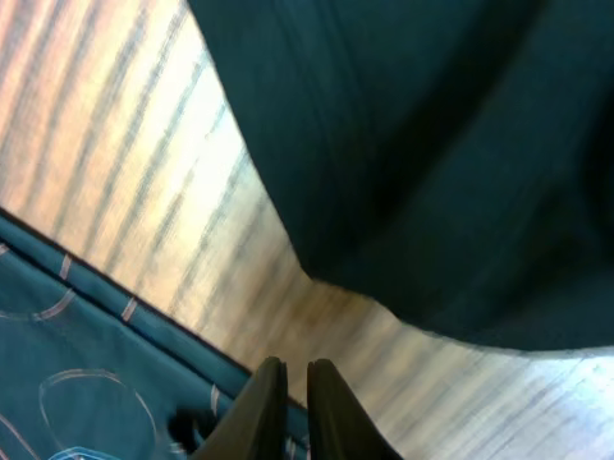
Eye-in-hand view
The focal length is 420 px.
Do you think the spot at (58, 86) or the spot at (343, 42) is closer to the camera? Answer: Comparing how far the spot at (58, 86) and the spot at (343, 42) are from the camera, the nearer is the spot at (343, 42).
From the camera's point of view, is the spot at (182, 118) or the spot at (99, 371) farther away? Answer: Checking the spot at (99, 371) against the spot at (182, 118), the farther from the camera turns out to be the spot at (99, 371).
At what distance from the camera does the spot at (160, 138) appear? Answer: From the lens, the spot at (160, 138) is about 10.4 centimeters away.
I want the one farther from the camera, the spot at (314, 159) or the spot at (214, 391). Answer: Comparing the spot at (314, 159) with the spot at (214, 391), the object at greater depth is the spot at (214, 391).
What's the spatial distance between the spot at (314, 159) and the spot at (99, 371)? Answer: The estimated distance from the spot at (99, 371) to the spot at (314, 159) is 9.2 centimeters.
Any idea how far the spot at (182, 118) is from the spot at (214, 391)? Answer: The spot at (182, 118) and the spot at (214, 391) are 7.6 centimeters apart.
